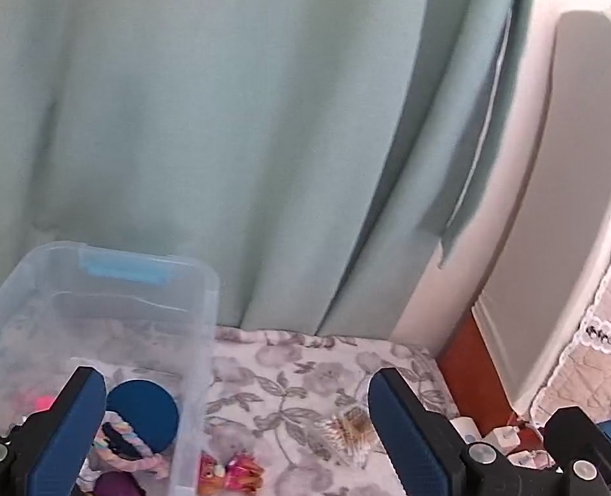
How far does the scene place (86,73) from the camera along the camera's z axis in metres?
0.30

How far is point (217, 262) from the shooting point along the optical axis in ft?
1.55

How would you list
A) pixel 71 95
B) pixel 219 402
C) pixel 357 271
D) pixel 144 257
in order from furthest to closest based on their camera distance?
pixel 357 271, pixel 219 402, pixel 144 257, pixel 71 95

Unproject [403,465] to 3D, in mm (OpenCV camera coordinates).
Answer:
(26, 53, 87)

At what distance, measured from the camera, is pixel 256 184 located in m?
0.44

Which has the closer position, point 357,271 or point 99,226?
point 99,226

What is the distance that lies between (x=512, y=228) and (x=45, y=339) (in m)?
0.59

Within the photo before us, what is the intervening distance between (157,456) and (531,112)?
58.5cm

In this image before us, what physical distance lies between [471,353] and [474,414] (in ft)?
0.29

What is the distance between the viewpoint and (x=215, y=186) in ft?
1.35

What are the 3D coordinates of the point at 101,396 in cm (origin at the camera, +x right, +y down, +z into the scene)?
(-5.6, 4.2, 9.5)

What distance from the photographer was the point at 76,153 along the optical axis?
1.136ft

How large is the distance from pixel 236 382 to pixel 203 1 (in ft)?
1.38

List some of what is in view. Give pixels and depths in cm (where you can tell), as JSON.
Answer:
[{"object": "clear plastic bin", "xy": [197, 313]}, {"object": "blue disc", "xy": [145, 408], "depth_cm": 34.0}]

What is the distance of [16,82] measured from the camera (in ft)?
0.95

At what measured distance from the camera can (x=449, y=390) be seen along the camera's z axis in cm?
55.7

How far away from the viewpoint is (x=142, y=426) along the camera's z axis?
327 mm

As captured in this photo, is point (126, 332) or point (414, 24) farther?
point (126, 332)
